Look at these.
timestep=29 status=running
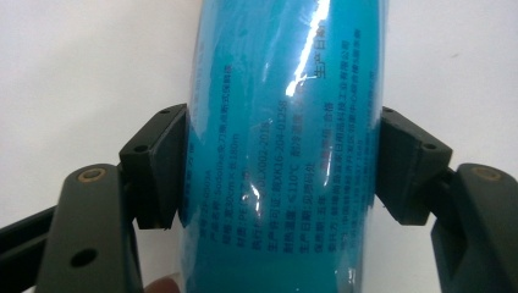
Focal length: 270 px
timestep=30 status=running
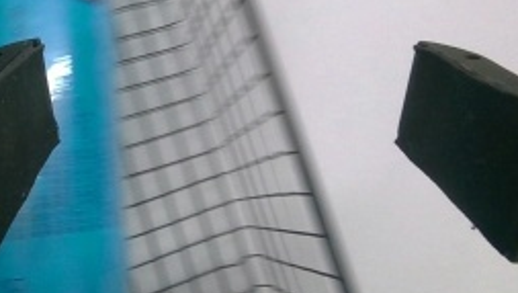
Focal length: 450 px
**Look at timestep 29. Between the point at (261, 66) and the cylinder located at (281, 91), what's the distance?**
roughly 0.9 cm

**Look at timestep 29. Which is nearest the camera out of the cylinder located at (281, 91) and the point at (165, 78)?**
the cylinder located at (281, 91)

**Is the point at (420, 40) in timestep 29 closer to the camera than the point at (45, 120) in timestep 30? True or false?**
false

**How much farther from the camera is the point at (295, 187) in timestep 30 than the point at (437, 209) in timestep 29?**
13.3 cm

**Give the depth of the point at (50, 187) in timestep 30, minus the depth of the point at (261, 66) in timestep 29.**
5.7 cm

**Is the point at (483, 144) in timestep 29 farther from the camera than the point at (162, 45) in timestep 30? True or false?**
false

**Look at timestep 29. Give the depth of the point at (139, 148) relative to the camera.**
roughly 7.6 cm

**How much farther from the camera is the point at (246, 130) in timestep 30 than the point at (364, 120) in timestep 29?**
13.6 cm

